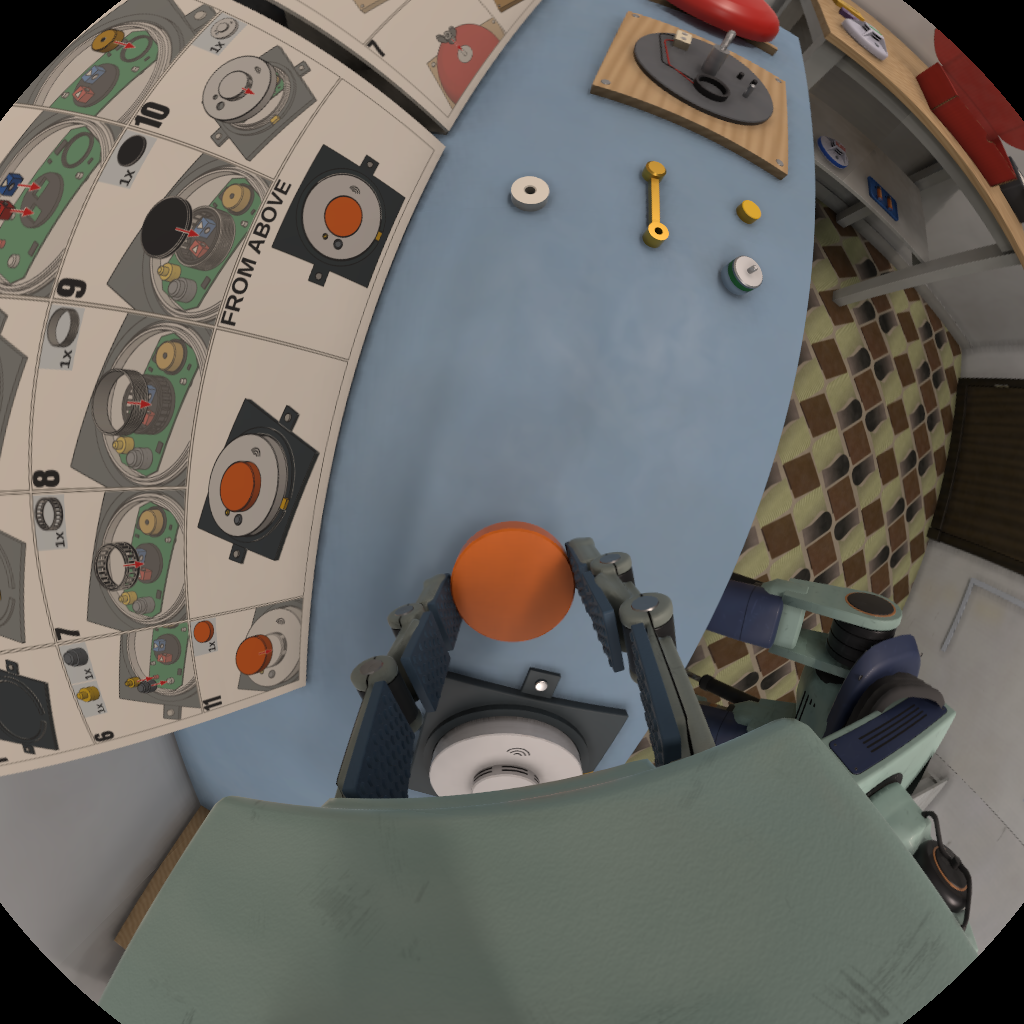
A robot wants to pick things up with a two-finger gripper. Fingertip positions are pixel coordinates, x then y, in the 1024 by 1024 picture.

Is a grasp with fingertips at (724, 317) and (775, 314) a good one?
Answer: No

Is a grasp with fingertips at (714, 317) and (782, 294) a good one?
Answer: No

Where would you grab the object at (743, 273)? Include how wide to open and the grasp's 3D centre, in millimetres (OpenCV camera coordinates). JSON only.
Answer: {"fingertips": [[718, 250], [755, 306]], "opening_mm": 46, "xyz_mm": [153, -159, 198]}

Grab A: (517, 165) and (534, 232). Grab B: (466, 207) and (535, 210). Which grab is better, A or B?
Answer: A

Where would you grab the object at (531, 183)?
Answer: [[495, 194], [564, 199]]

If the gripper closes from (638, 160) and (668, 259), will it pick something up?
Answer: Yes

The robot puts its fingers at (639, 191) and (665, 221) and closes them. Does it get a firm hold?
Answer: No

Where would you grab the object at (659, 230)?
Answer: [[632, 201], [672, 211]]

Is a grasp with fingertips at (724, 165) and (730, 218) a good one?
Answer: No

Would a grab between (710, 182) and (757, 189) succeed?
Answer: No

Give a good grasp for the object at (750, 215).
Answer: [[728, 195], [763, 233]]

